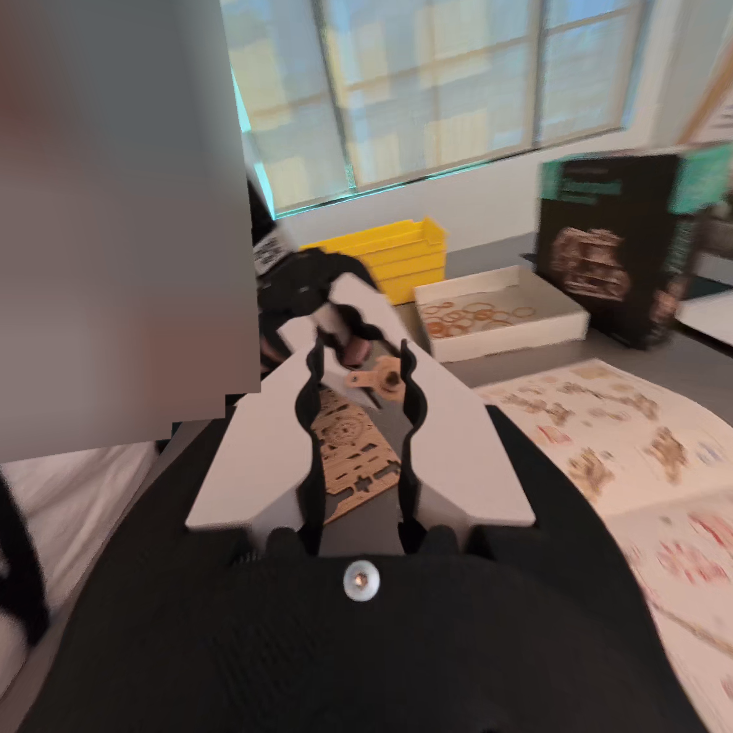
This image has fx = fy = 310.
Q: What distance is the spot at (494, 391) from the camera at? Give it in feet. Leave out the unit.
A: 1.0
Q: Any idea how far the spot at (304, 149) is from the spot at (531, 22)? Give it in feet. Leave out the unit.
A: 5.9
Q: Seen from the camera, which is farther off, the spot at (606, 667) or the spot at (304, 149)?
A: spot at (304, 149)
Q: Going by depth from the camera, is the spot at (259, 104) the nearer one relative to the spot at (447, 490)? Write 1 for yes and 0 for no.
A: 0
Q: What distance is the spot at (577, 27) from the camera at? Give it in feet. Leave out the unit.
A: 7.1
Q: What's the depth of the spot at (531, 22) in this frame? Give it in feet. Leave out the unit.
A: 7.0
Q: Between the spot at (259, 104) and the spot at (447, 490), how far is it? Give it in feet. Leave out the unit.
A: 10.0
